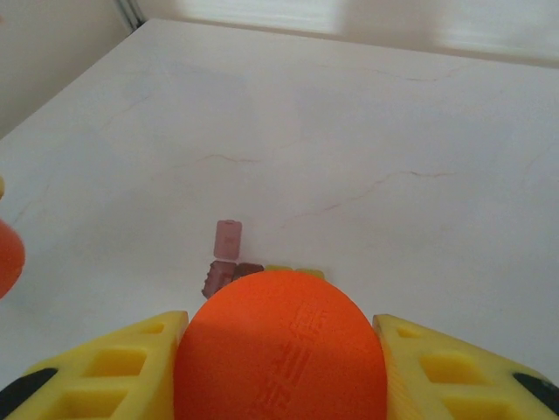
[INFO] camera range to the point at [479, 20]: 0.457 m.
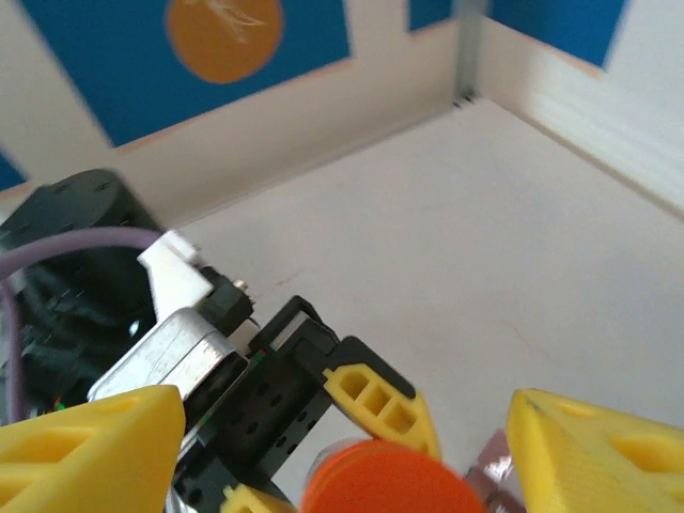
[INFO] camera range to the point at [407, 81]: 0.798 m.
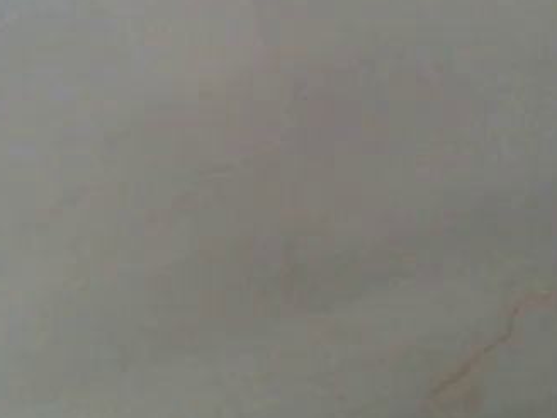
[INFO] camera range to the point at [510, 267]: 0.158 m.
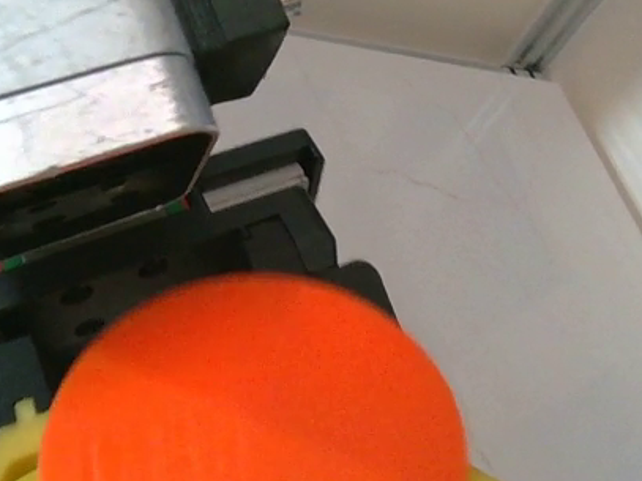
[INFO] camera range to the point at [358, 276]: 0.130 m.
